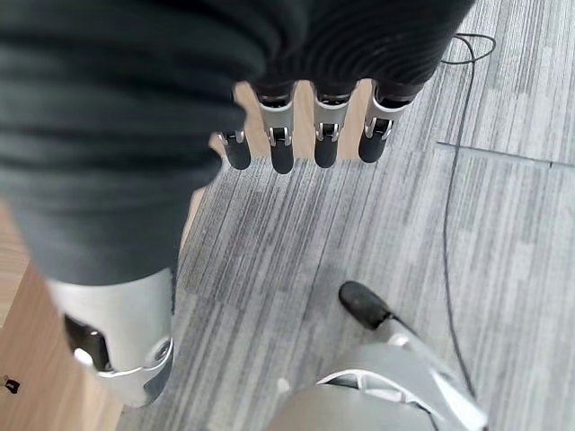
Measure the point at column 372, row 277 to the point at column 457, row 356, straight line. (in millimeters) 209 millimeters.
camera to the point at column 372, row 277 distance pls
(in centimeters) 60.7 centimeters.
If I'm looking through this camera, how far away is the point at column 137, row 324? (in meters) 0.066 meters.
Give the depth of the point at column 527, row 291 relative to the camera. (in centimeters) 54.4 centimeters.
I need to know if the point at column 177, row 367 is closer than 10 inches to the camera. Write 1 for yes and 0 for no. 0
